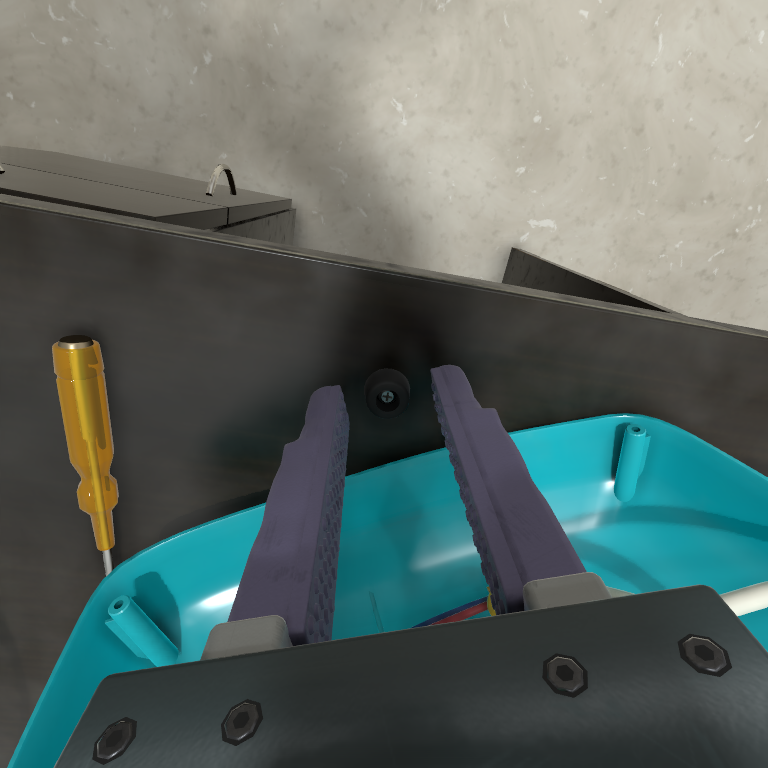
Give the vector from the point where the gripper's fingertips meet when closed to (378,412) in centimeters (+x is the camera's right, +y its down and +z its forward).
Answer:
(-0.4, 0.6, -0.4)

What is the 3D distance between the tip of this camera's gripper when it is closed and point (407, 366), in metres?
0.019

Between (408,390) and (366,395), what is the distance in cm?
1.5

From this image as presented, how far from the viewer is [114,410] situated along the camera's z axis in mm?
185

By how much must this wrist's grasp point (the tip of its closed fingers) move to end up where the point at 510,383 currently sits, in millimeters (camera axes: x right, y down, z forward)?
(50, -5, 17)

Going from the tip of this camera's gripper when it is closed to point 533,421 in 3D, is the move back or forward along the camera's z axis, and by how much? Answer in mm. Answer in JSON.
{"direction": "forward", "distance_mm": 24}

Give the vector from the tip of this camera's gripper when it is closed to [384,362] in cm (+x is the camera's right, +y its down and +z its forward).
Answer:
(-0.2, -1.3, 1.2)

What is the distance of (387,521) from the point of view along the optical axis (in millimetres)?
198

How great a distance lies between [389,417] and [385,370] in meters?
0.017

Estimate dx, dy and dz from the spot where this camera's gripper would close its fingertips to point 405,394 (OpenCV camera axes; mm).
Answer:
(6, -1, -6)

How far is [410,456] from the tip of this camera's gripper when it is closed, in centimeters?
4.1

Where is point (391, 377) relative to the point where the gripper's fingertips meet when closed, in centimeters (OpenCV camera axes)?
(0.1, -0.7, -0.6)

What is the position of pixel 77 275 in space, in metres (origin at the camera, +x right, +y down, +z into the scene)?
(-0.110, -0.039, 0.163)

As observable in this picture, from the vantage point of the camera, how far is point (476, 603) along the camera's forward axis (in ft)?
0.507

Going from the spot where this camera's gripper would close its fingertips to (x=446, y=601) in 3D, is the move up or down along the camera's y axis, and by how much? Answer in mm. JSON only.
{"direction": "down", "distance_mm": 85}

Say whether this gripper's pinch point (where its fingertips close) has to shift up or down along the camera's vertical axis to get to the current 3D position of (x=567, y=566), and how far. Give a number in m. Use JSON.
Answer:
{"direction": "down", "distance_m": 0.026}

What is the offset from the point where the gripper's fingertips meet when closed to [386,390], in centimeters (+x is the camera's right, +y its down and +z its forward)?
(-0.1, -0.2, -0.3)

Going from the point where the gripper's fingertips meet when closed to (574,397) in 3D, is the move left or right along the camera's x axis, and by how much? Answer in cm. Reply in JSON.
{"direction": "right", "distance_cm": 7.7}

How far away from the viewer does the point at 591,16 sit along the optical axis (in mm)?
750

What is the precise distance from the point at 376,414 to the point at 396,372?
0.056ft
